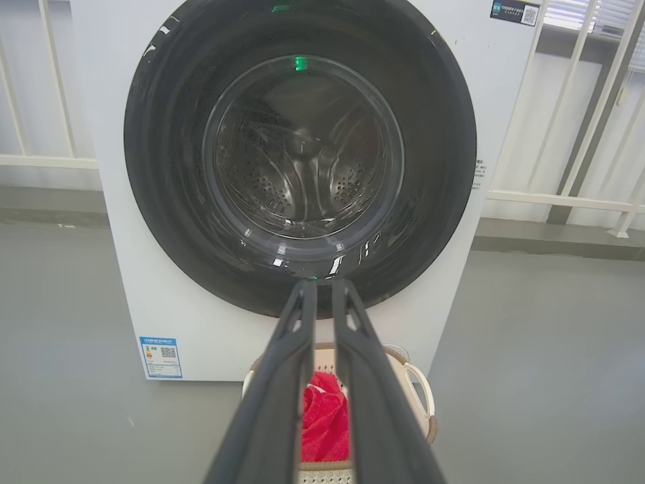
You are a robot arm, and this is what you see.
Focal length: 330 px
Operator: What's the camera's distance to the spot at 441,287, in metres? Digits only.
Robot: 0.598
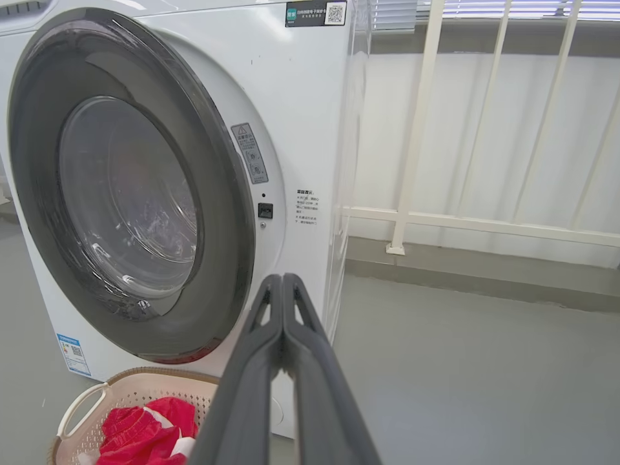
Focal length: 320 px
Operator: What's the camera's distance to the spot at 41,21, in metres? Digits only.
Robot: 0.424
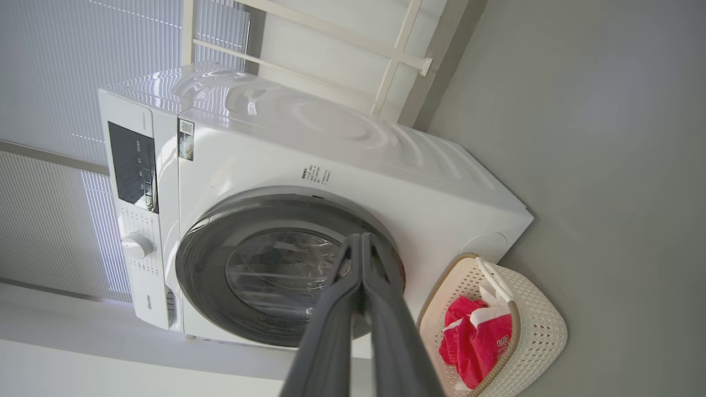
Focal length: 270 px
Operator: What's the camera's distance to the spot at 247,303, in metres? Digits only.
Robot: 0.627
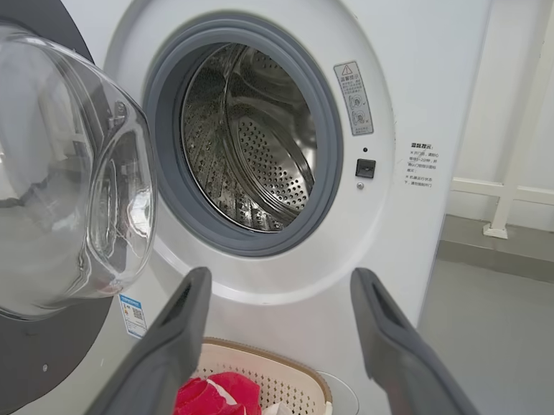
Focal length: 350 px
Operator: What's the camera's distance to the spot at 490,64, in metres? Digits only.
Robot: 1.176
